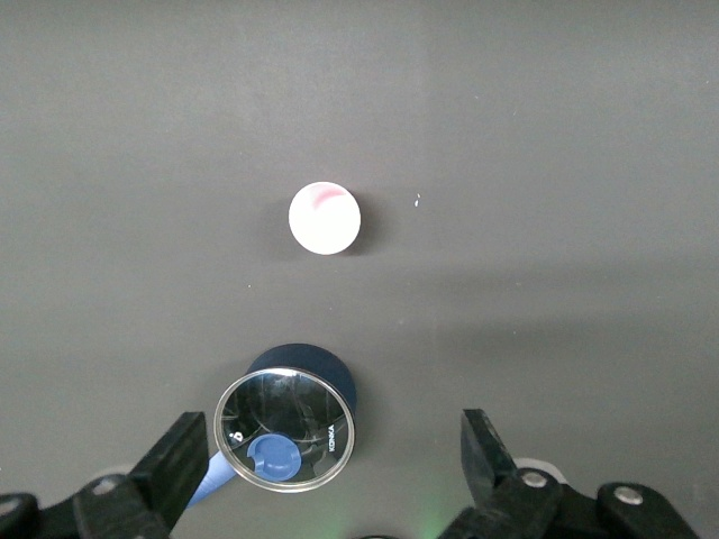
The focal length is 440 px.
distance from camera to the spot at <92, 26> (cm): 49.9
farther target (the spot at <125, 380>, the spot at <357, 40>): spot at <125, 380>
distance from camera to the spot at <151, 84> (cm): 51.2
